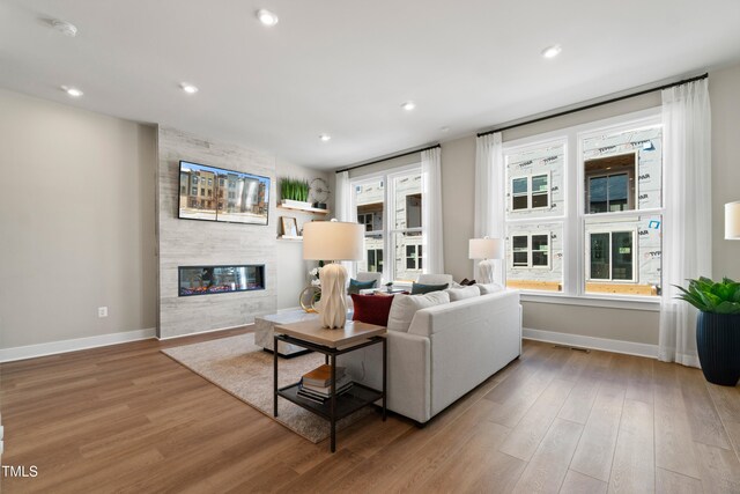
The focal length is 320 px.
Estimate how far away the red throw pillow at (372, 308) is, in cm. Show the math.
Endpoints: (350, 296), (394, 296)
Real span ≈ 34.0 cm
Apparent span = 394 - 350 = 44 px
Depth = focal length · real span / apparent span = 320 · 34.0 / 44 = 247.3 cm
